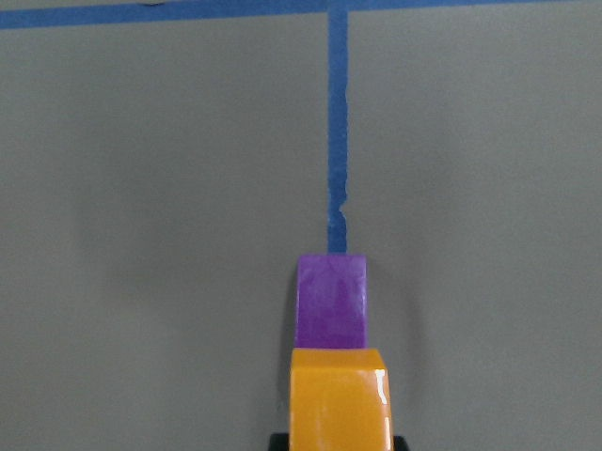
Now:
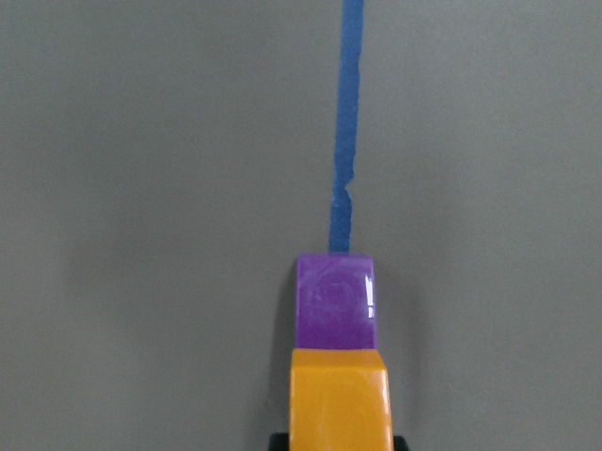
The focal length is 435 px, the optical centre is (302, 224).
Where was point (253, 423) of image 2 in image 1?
[267, 426]
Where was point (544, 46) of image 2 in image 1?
[520, 67]
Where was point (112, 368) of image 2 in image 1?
[139, 381]
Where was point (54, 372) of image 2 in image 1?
[89, 386]
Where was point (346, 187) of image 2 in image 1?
[340, 206]
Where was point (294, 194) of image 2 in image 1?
[293, 218]
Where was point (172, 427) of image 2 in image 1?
[195, 432]
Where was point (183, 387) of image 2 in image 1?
[203, 396]
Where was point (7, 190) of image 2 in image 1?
[38, 226]
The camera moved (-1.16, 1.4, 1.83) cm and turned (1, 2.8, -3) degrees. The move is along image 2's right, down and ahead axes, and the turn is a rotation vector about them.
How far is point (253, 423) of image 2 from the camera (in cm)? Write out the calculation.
Match in image 1: (267, 426)
Lens distortion: small
Without the rotation = (267, 426) rotated by (-1, -2.8, 3) degrees = (234, 434)
Disparity in x = 234 − 253 = -19 px
Pixels from centre = 234 − 302 = -68 px
Depth = (focal length × move right − pixels from centre × move ahead) ÷ disparity = (435 × (-1.16) − (-68) × 1.83) ÷ (-19) = (-504.6 − (-124.44)) ÷ (-19) = -380.16 ÷ (-19) = 20.0 cm
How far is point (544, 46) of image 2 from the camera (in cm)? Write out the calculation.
Match in image 1: (520, 67)
Lens distortion: small
Without the rotation = (520, 67) rotated by (-1, -2.8, 3) degrees = (500, 90)
Disparity in x = 500 − 544 = -44 px
Pixels from centre = 500 − 302 = 198 px
Depth = (focal length × move right − pixels from centre × move ahead) ÷ disparity = (435 × (-1.16) − 198 × 1.83) ÷ (-44) = (-504.6 − 362.34) ÷ (-44) = -866.94 ÷ (-44) = 19.7 cm
